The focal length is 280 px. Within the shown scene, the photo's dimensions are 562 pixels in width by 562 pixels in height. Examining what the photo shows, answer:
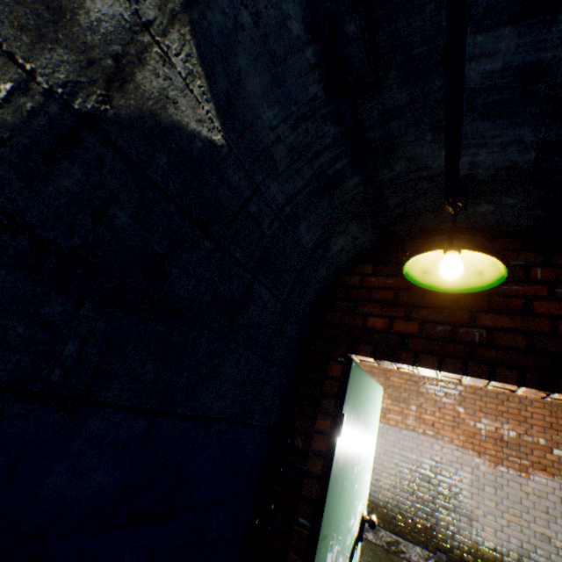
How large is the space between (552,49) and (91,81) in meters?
1.43

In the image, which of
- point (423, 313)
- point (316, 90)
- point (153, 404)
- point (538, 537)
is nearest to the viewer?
point (153, 404)

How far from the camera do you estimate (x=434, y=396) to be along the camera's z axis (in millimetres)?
5426

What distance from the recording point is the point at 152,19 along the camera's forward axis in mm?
795

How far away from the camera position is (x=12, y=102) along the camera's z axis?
634 mm

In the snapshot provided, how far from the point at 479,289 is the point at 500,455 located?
506 cm

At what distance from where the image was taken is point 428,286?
1594mm

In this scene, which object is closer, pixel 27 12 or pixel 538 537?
pixel 27 12

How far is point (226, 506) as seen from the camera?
53.1 inches

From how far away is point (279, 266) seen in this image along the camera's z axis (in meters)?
1.56

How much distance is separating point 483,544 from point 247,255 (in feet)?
20.1

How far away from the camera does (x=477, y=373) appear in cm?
141

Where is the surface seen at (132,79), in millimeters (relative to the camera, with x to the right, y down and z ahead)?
(-431, -583, 813)

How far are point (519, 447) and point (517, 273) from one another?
4.89m

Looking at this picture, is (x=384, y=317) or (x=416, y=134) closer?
(x=416, y=134)

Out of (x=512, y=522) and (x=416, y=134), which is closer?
(x=416, y=134)

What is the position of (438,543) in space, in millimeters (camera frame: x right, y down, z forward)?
(2559, 4256, 4562)

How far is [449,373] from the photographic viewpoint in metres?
1.47

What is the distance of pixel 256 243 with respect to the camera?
1.37 meters

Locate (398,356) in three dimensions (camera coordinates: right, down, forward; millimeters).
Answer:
(671, 430, 1608)

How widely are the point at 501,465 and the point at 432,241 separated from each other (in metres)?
5.49

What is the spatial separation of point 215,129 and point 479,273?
1434mm

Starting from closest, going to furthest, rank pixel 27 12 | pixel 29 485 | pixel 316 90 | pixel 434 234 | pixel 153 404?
pixel 27 12 < pixel 29 485 < pixel 153 404 < pixel 316 90 < pixel 434 234
